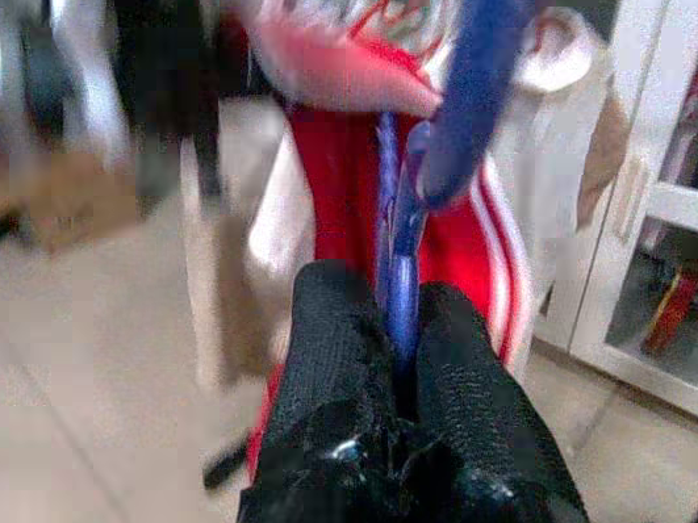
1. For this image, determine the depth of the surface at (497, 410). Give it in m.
0.063 metres.
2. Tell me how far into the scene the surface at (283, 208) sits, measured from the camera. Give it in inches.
18.4 inches or so.
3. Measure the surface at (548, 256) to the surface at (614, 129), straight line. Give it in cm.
Estimated: 15.6 centimetres.
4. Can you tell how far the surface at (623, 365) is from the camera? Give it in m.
1.056 metres or so.
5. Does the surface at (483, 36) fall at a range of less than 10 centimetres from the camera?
Yes
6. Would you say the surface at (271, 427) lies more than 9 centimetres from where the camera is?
No
